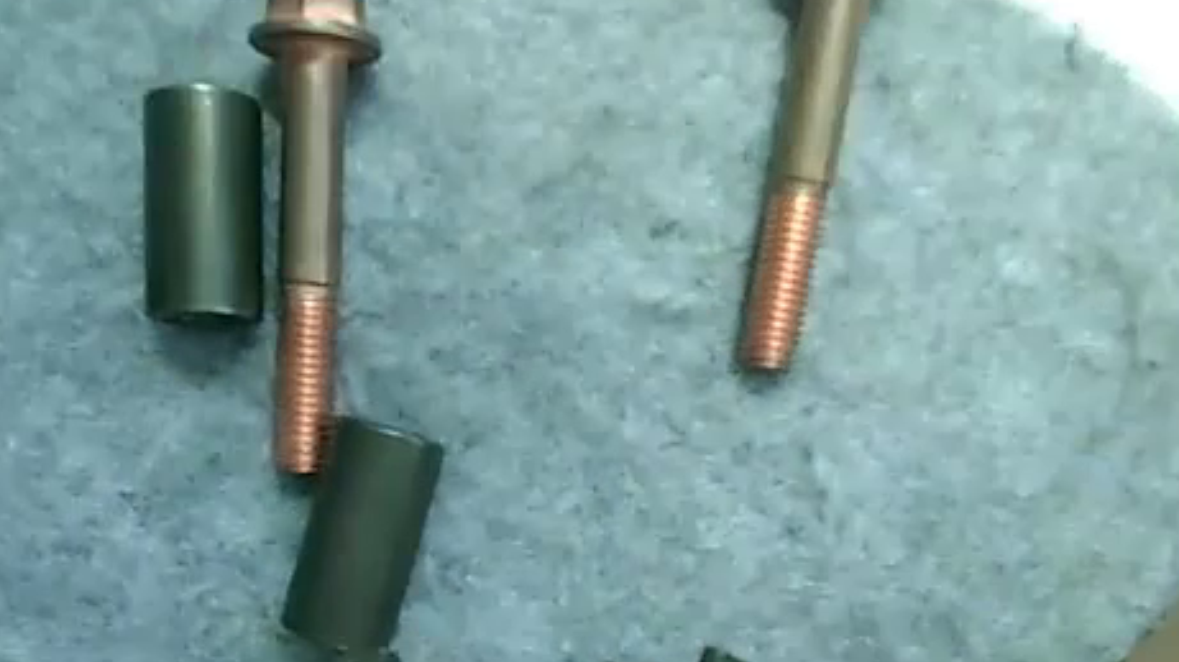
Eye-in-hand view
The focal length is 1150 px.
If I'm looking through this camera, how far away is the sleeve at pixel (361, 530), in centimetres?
~17.1 cm
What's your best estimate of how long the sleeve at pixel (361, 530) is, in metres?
~0.035 m
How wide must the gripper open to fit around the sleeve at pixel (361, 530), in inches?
~0.6 in
